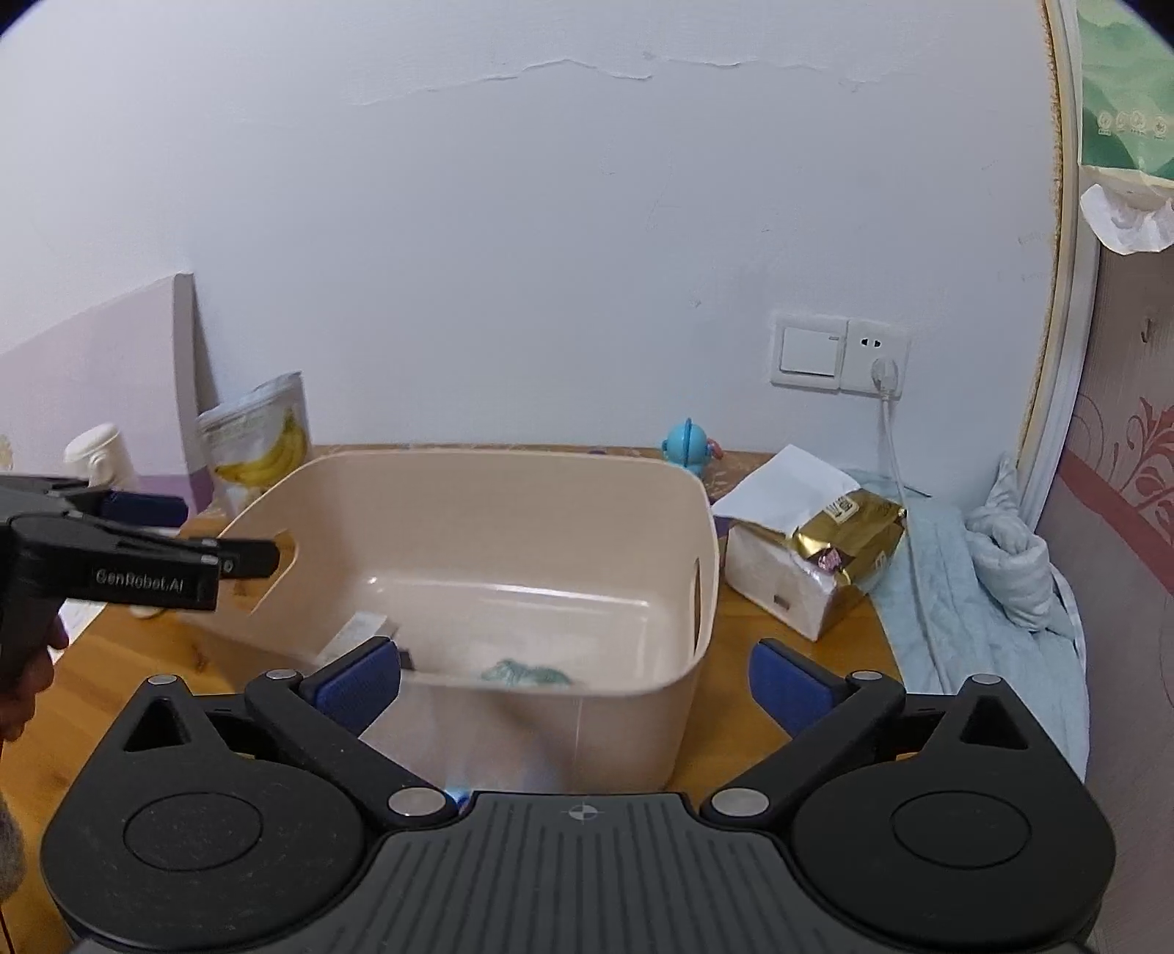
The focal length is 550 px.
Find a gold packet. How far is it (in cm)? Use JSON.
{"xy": [852, 544], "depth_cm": 37.1}
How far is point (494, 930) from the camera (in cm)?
3.8
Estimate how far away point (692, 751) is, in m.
0.303
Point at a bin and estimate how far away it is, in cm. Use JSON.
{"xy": [514, 470], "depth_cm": 38.8}
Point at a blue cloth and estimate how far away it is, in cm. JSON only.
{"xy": [991, 588], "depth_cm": 44.7}
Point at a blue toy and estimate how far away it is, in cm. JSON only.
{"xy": [687, 445], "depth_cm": 55.0}
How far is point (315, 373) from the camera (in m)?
0.666
